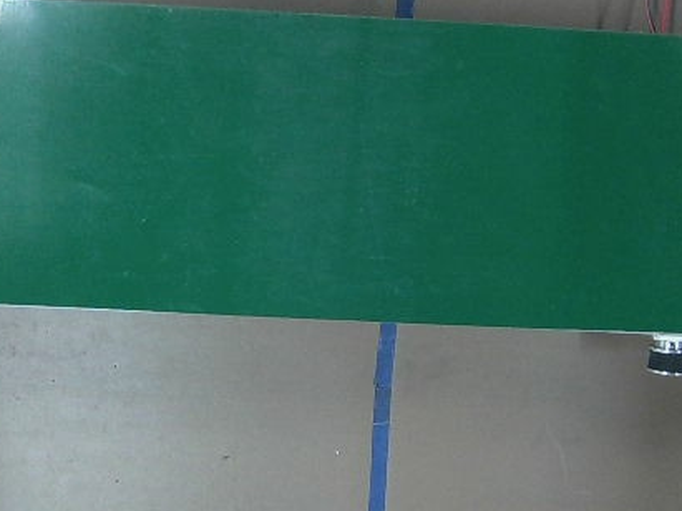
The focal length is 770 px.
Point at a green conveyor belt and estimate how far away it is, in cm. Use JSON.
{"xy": [20, 151], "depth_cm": 37.4}
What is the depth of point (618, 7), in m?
0.444
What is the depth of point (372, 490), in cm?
47.4
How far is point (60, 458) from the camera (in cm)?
46.6
